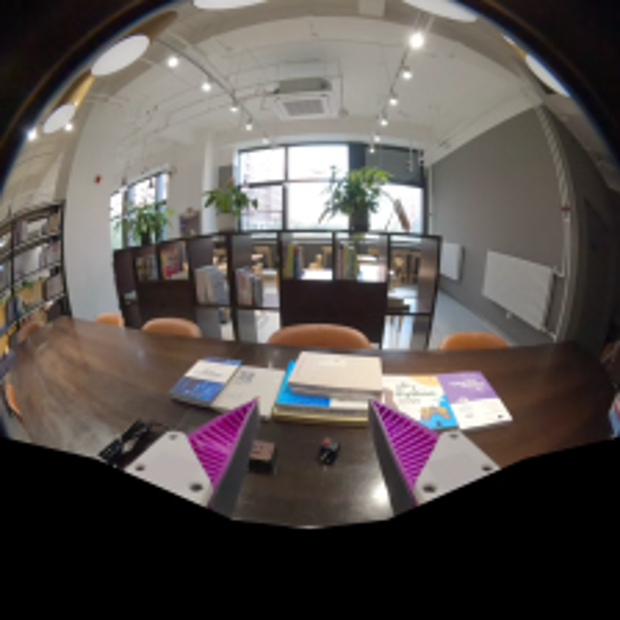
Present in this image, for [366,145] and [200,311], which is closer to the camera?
[200,311]

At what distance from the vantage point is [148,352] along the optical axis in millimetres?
861

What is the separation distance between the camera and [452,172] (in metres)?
3.93

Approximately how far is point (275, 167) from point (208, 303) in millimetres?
5264

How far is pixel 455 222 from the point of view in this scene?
4207mm

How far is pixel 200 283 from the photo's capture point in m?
1.95

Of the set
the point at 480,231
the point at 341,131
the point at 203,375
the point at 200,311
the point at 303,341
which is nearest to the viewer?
the point at 203,375

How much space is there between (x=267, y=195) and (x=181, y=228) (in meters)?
2.49

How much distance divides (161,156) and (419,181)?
7294mm

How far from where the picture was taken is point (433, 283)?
168.0cm

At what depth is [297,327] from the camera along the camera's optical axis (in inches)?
41.19

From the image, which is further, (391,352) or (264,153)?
(264,153)

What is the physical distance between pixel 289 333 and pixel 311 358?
350 millimetres

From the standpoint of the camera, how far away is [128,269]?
211.0 cm

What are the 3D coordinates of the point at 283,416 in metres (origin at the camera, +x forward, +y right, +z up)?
(0.561, -0.067, -0.267)

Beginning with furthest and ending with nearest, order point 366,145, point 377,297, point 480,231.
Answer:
1. point 366,145
2. point 480,231
3. point 377,297

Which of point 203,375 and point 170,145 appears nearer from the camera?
point 203,375

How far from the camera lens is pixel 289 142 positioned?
5.28 metres

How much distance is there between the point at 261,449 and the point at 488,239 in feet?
14.01

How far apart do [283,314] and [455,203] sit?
4565 millimetres

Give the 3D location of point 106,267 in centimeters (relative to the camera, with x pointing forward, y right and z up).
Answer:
(278.0, -329.2, 68.0)

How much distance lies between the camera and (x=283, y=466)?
0.43 m

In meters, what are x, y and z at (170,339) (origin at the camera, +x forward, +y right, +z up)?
(1.009, -0.668, -0.142)
